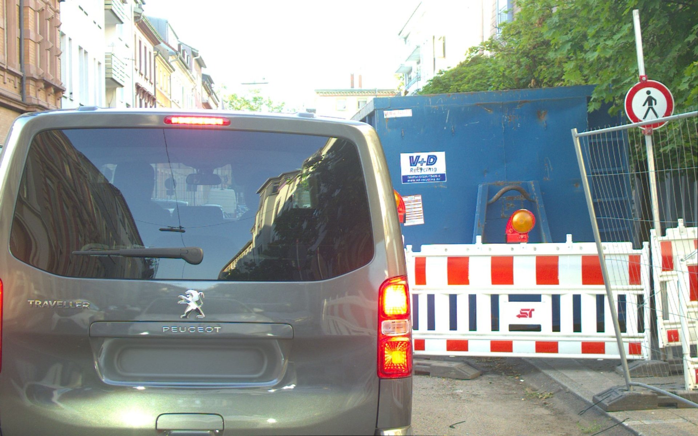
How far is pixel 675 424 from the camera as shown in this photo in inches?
333

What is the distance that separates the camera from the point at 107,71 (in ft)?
157

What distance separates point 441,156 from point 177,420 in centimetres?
786

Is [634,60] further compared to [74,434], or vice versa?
[634,60]

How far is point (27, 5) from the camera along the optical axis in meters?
33.3

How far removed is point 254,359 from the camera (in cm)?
482

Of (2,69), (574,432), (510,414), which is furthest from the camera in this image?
(2,69)

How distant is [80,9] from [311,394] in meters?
38.5

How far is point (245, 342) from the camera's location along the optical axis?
189 inches

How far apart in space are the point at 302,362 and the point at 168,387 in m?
0.52

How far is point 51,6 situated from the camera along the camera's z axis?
34653 millimetres

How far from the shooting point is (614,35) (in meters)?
11.7

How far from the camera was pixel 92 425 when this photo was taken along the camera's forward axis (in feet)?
15.6

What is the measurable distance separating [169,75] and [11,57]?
4213 cm

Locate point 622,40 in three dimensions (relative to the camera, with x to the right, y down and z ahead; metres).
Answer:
(2.53, -1.58, 11.44)

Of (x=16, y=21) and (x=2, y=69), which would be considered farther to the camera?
(x=16, y=21)

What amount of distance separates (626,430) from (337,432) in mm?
4012

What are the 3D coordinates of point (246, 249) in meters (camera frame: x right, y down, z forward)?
(-0.39, 0.14, 4.82)

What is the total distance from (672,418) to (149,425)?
4797mm

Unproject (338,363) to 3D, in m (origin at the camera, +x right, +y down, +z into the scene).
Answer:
(-0.03, 0.58, 4.87)

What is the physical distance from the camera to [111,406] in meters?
4.75

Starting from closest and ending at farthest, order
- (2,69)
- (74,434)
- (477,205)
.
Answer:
(74,434)
(477,205)
(2,69)

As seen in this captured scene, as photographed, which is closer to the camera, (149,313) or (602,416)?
(149,313)
